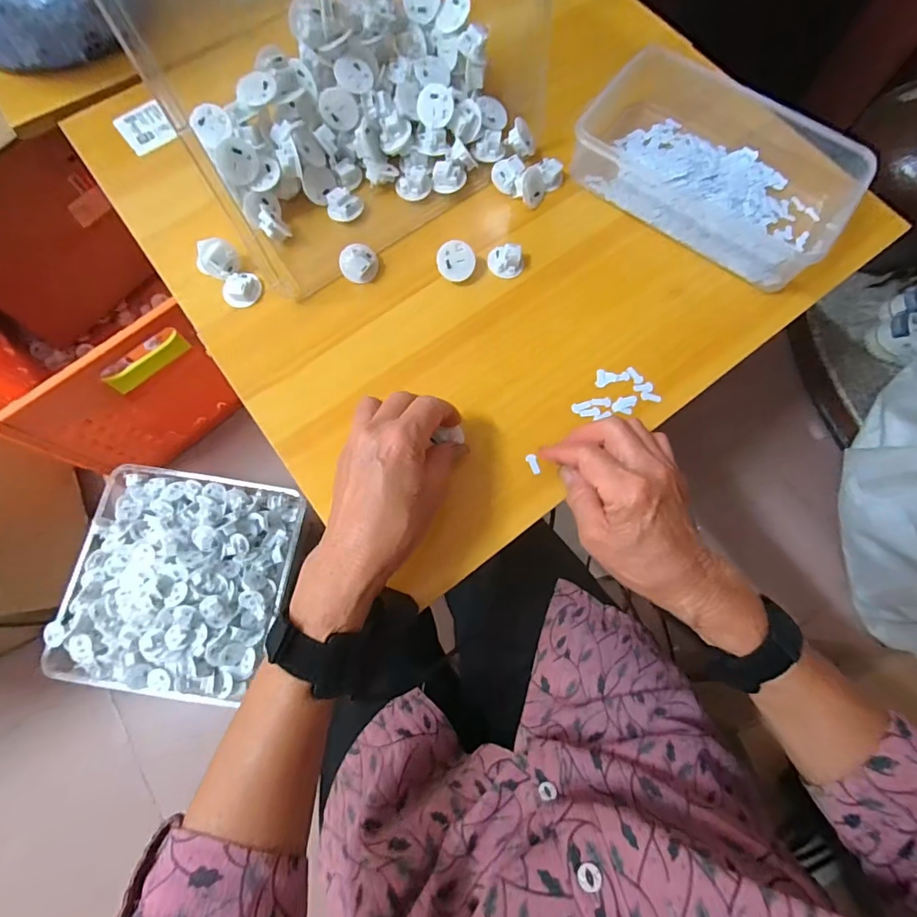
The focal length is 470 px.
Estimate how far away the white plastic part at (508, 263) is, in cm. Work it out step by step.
Opposite edges: (486, 261), (524, 261)
Physical span ≈ 3.4 cm
Span in pixels = 524 − 486 = 38 px
Distance from the camera = focal length × physical span / span in pixels = 470 × 3.4 / 38 = 42.1 cm
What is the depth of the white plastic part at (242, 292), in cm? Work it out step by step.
Opposite edges: (221, 290), (263, 290)
Physical span ≈ 3.6 cm
Span in pixels = 263 − 221 = 42 px
Distance from the camera = focal length × physical span / span in pixels = 470 × 3.6 / 42 = 40.3 cm
